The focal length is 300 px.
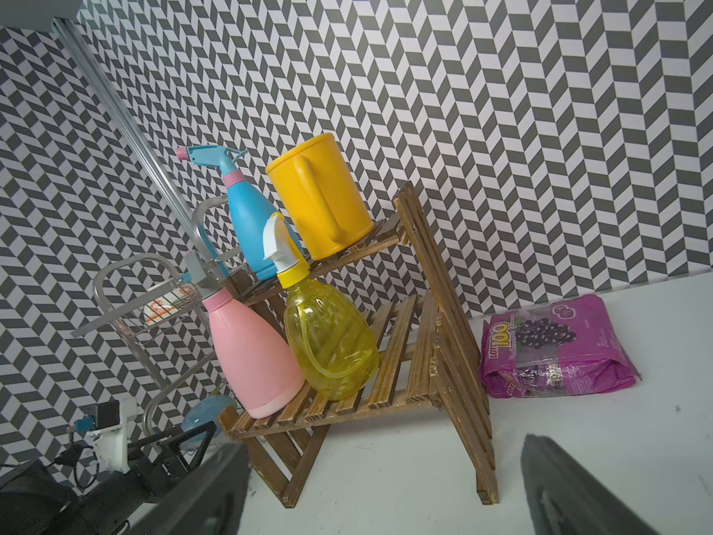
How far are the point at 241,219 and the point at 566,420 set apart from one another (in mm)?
476

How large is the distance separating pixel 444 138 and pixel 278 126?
1.096ft

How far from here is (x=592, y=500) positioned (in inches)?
2.38

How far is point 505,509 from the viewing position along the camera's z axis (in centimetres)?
28.0

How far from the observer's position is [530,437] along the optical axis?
8.6cm

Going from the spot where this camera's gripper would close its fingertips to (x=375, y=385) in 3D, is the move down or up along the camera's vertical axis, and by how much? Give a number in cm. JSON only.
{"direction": "down", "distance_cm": 6.1}

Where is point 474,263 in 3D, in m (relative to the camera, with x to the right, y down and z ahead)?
(0.232, -0.006, 0.579)

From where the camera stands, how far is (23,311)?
572 millimetres

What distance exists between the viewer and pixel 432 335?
33.4 centimetres

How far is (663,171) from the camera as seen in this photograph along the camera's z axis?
0.415m

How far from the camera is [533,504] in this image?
8.1cm

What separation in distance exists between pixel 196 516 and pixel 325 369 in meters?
0.243

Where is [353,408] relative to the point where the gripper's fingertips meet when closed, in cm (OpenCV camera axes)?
(-1.0, 8.0, 20.7)

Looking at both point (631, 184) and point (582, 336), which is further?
point (631, 184)

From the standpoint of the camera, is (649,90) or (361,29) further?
(361,29)

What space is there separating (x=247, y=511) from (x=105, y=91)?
90.6 centimetres

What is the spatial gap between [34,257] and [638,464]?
3.205ft

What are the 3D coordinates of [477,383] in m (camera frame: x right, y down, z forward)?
(0.153, 0.137, 0.369)

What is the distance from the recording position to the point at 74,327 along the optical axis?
0.621 m

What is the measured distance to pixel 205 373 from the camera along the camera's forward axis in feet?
2.745

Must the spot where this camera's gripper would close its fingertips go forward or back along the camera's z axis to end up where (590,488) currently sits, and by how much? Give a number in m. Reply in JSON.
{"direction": "back", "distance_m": 0.028}

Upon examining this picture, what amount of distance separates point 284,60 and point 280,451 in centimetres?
61.5

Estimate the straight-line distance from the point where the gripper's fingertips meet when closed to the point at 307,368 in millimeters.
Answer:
233

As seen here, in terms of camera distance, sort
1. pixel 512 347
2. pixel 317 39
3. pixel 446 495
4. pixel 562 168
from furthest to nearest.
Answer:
pixel 317 39 → pixel 562 168 → pixel 512 347 → pixel 446 495

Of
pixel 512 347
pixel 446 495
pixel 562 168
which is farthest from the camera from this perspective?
pixel 562 168

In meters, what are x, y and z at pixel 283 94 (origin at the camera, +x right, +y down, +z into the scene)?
(-0.139, -0.309, 0.589)
